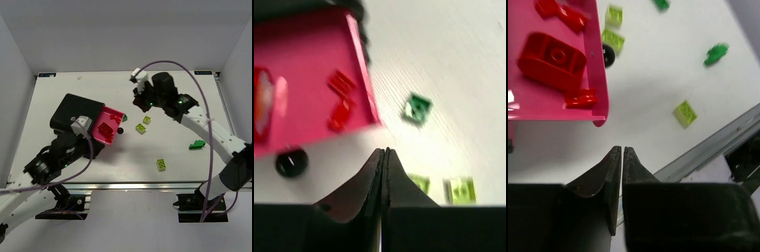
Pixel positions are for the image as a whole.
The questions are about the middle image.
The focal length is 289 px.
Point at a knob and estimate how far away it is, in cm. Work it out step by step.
Location: (291, 162)
Edge pixels: (276, 168), (308, 159)
Apparent size = √((308 − 276)² + (168 − 159)²) = 33 px
Real size ≈ 2.8 cm
Depth = focal length × real size ÷ apparent size = 289 × 2.8 ÷ 33 = 24.5 cm
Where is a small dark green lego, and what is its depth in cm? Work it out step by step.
Location: (416, 108)
Edge pixels: (404, 104), (428, 114)
Apparent size = √((428 − 404)² + (114 − 104)²) = 26 px
Real size ≈ 3.5 cm
Depth = focal length × real size ÷ apparent size = 289 × 3.5 ÷ 26 = 38.9 cm
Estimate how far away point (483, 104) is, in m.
0.42
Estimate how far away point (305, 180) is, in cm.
38.5
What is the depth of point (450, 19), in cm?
43.7
